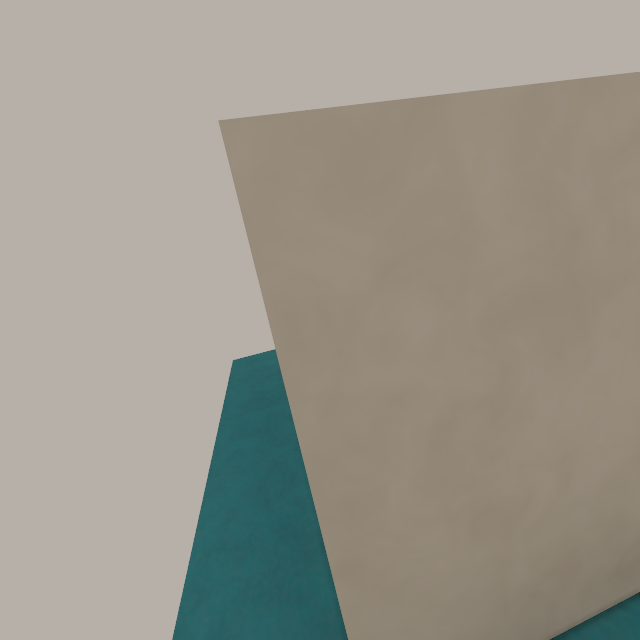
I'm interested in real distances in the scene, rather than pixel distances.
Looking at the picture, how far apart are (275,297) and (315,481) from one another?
664mm

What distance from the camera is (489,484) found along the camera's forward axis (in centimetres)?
119.0

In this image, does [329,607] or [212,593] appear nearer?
[329,607]

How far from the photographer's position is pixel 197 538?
2.517 meters

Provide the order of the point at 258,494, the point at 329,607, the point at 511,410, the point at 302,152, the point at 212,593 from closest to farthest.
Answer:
the point at 302,152, the point at 511,410, the point at 329,607, the point at 212,593, the point at 258,494

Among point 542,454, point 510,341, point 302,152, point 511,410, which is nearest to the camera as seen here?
point 302,152

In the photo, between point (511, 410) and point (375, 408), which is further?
point (511, 410)

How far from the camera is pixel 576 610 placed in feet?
5.007

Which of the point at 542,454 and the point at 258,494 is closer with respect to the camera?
the point at 542,454

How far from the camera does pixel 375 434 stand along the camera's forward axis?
1.013 meters

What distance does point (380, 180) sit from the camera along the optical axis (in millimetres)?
838

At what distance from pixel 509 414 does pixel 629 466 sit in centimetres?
85.2

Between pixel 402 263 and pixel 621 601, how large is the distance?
94.54 inches

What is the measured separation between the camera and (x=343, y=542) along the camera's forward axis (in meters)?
1.078

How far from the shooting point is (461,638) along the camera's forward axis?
1.354 metres

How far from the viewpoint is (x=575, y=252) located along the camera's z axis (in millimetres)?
1049

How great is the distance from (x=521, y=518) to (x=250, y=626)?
182.8 centimetres

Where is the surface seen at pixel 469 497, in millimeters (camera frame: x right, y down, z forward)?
(622, 738, 1179)

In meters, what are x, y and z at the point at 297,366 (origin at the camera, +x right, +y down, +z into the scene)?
(-0.071, 0.147, 0.896)

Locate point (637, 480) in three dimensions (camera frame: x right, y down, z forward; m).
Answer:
(1.586, 0.802, 1.415)

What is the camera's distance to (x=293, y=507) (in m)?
2.630

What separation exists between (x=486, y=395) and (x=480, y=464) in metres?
0.306

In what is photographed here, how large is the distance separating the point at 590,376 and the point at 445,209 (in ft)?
3.256
